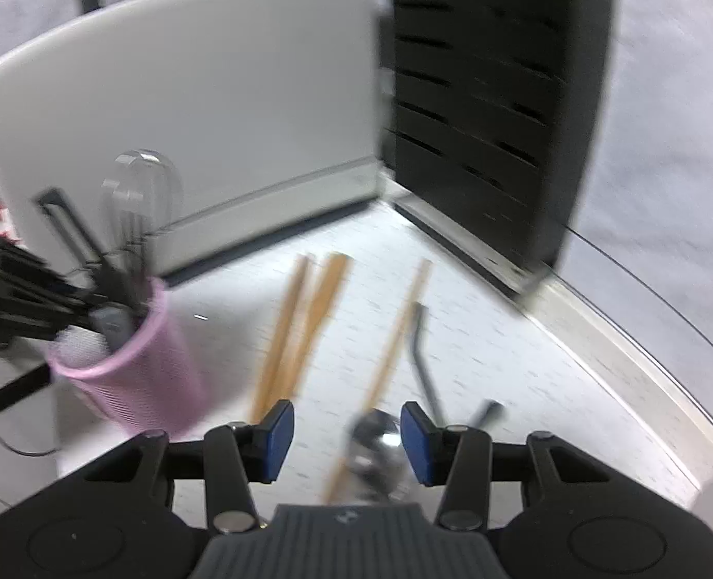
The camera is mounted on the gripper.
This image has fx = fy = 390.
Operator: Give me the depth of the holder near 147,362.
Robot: roughly 19.9 centimeters
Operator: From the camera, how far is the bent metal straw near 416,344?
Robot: roughly 30.0 centimeters
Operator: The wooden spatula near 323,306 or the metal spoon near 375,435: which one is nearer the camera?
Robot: the metal spoon
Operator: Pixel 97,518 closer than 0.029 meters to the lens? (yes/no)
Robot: no
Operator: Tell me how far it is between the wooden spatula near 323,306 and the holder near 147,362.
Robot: roughly 16.7 centimeters
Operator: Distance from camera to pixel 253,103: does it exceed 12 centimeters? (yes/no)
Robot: yes
